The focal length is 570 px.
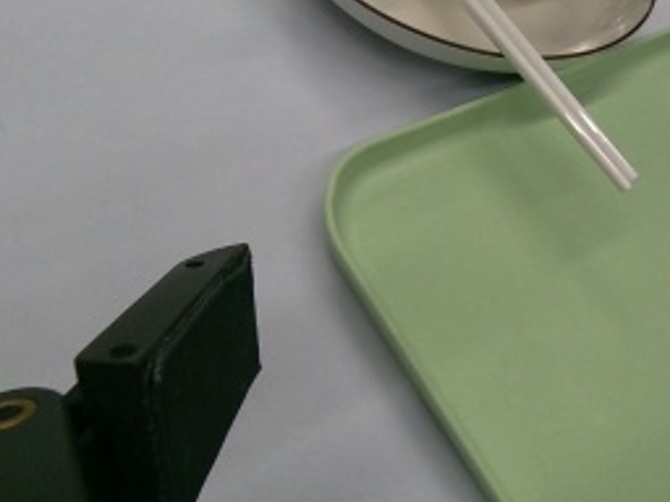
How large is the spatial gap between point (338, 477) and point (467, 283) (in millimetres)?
77

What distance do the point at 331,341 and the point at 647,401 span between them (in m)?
0.11

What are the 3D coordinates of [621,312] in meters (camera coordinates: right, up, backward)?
(0.106, -0.023, -0.197)

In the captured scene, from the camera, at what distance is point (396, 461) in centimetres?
16.9

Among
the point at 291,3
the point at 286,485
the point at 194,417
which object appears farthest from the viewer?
the point at 291,3

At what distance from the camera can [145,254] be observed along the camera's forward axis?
0.638ft

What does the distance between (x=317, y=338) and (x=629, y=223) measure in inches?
5.30

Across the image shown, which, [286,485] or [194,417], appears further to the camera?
[286,485]

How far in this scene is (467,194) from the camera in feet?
0.70

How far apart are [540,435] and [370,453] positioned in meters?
0.06

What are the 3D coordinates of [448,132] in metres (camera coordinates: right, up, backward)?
(0.045, 0.047, -0.222)

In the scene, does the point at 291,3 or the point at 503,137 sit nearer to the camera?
the point at 503,137

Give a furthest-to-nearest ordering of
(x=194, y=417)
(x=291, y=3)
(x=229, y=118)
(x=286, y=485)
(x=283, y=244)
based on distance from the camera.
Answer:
(x=291, y=3), (x=229, y=118), (x=283, y=244), (x=286, y=485), (x=194, y=417)

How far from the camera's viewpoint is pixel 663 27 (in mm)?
285

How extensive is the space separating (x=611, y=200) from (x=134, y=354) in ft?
0.68

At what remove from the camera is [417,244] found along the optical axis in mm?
201

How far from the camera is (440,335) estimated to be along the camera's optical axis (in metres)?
0.18

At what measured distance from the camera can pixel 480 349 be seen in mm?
185

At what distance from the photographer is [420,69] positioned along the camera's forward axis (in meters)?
0.25

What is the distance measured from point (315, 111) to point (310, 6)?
0.194ft

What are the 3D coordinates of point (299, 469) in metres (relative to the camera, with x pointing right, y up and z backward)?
(-0.010, -0.064, -0.166)

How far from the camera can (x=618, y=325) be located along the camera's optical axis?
0.20 metres
